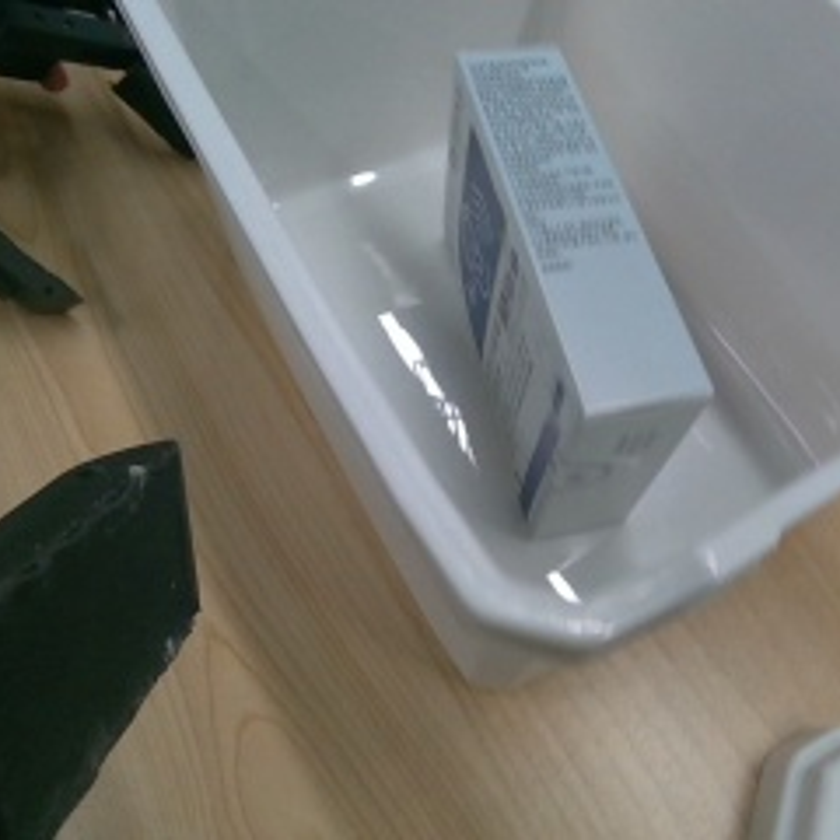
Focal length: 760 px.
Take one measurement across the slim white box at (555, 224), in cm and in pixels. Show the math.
Actual size ~ 15.1 cm
Edges: (508, 49), (631, 505)
Size in pixels = sqrt((631 - 508)**2 + (505 - 49)**2) = 472 px
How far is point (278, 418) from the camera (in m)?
0.28
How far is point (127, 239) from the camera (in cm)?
30.9
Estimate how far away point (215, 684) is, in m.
0.23
